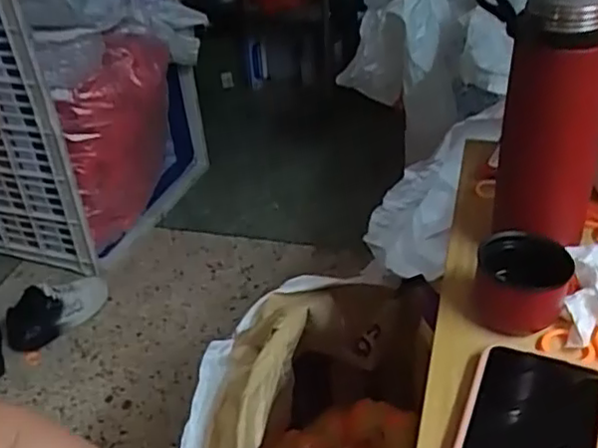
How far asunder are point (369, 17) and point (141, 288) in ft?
2.775

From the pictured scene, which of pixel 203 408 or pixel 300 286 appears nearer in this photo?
pixel 203 408

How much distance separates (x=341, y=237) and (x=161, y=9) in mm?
832

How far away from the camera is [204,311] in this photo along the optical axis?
159.5 centimetres

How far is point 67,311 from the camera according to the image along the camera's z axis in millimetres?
1580

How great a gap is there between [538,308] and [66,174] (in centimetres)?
136.1

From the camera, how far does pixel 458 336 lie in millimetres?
477

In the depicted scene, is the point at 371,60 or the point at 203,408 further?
the point at 371,60

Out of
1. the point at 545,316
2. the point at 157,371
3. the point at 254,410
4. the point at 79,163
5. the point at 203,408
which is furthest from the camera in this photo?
the point at 79,163

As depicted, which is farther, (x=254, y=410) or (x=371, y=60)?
(x=371, y=60)

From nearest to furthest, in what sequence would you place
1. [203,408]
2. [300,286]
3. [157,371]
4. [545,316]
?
[545,316], [203,408], [300,286], [157,371]

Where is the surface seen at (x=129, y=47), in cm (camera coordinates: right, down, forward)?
(-45.2, -47.0, 177.8)

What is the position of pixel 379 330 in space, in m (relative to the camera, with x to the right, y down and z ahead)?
(0.098, 0.130, 0.823)

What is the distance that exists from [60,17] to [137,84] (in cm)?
24.7

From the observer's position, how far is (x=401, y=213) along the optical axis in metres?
1.128

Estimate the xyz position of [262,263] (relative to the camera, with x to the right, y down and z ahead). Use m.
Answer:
(-0.094, 0.101, 1.724)

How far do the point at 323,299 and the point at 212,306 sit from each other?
884mm

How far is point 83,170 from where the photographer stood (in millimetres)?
1665

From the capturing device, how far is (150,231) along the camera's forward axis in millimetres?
1839

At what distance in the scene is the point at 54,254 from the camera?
5.826ft

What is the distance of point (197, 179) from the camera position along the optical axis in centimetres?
223.8

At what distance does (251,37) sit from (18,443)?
1947 mm

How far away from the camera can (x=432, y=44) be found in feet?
4.737
